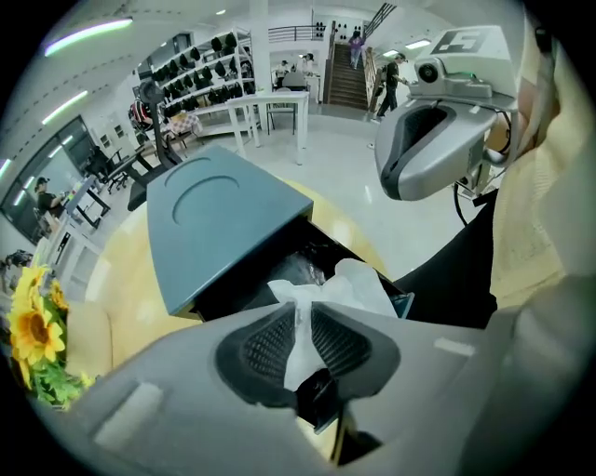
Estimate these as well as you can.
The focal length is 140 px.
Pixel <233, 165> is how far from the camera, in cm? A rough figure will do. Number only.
17
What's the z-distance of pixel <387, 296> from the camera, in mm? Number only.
121
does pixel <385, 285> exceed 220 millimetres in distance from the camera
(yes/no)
No
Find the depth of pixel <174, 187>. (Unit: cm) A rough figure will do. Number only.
15
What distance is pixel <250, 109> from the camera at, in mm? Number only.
1553
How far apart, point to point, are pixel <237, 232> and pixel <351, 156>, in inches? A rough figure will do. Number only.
84
